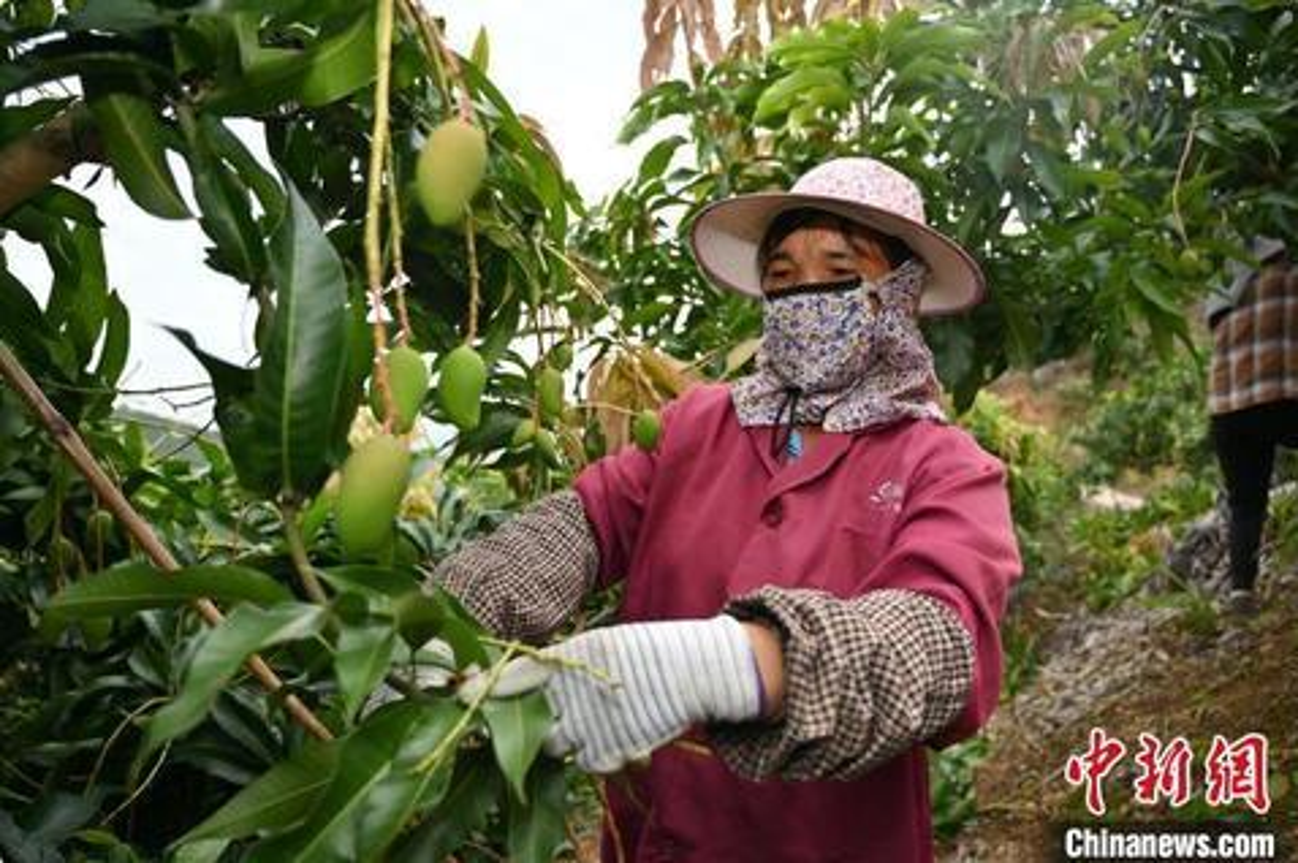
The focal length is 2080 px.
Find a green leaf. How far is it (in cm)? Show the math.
Location: (302, 354)
Opposite edges: (291, 185), (297, 495)
Span in the image = √((297 - 291)² + (495 - 185)²) = 310 px
True span ≈ 19.2 cm
Distance from the camera = focal length · true span / span in the image = 2080 · 19.2 / 310 = 128.8 cm
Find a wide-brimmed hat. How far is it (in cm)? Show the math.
Location: (845, 199)
Opposite edges: (696, 218), (968, 253)
Span in the image = √((968 - 696)² + (253 - 218)²) = 274 px
True span ≈ 30.7 cm
Distance from the camera = focal length · true span / span in the image = 2080 · 30.7 / 274 = 233.1 cm
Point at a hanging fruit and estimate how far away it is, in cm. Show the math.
Location: (370, 495)
Opposite edges: (354, 554), (389, 435)
Span in the image = √((389 - 354)² + (554 - 435)²) = 124 px
True span ≈ 7.7 cm
Distance from the camera = focal length · true span / span in the image = 2080 · 7.7 / 124 = 129.2 cm
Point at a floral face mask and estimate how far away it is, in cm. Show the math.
Location: (840, 356)
Opposite edges: (731, 400), (919, 329)
Span in the image = √((919 - 731)² + (400 - 329)²) = 201 px
True span ≈ 20.9 cm
Distance from the camera = focal length · true span / span in the image = 2080 · 20.9 / 201 = 216.3 cm
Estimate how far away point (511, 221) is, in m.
1.802
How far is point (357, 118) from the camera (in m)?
1.727
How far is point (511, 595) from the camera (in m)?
2.013
